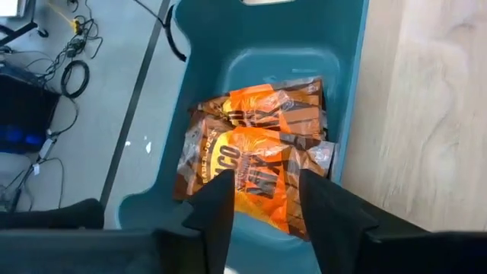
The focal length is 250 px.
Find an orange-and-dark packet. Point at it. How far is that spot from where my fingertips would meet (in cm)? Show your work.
Where the fingertips would meet: at (268, 182), depth: about 11.0 cm
Orange-and-dark packet: at (268, 154), depth: about 18.8 cm
Forward = object depth - fingertip depth = 18.8 - 11.0 = 7.8 cm
Right of the fingertips: about 0.7 cm
Down from the fingertips: about -0.7 cm
Distance = sqrt(forward^2 + right^2 + down^2) = sqrt(7.8^2 + 0.7^2 + (-0.7)^2) = 7.9 cm
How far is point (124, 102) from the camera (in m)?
1.589
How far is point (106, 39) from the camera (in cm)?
181.9
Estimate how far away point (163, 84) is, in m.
1.479
